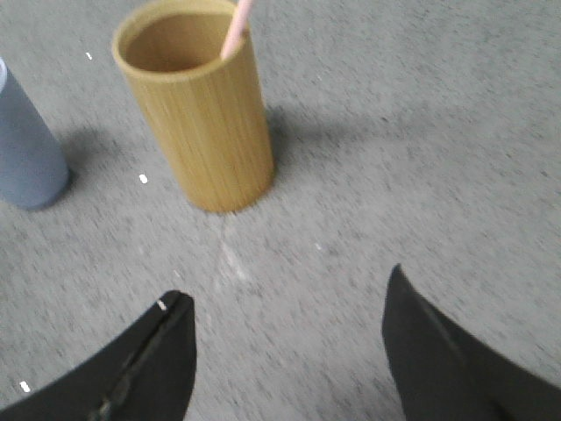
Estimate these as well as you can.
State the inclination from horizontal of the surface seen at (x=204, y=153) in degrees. 90 degrees
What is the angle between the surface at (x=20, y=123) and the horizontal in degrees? 85 degrees
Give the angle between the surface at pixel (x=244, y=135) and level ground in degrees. 89 degrees
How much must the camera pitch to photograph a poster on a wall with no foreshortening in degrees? 56 degrees
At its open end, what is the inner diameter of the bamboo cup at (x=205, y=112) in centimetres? 7.5 centimetres
